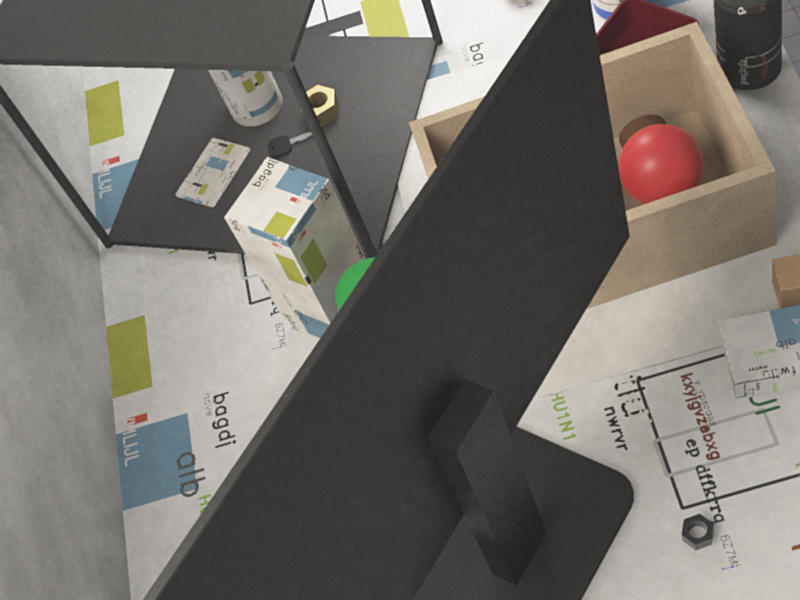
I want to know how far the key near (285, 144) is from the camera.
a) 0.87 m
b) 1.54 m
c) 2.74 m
b) 1.54 m
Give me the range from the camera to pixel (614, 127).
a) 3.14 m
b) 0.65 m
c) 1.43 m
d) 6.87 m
c) 1.43 m
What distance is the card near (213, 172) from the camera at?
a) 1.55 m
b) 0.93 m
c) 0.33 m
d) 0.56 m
a) 1.55 m
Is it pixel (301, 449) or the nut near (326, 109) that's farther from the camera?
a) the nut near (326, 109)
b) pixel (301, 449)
a) the nut near (326, 109)
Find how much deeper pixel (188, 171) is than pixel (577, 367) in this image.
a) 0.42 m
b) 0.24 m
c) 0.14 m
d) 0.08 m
b) 0.24 m
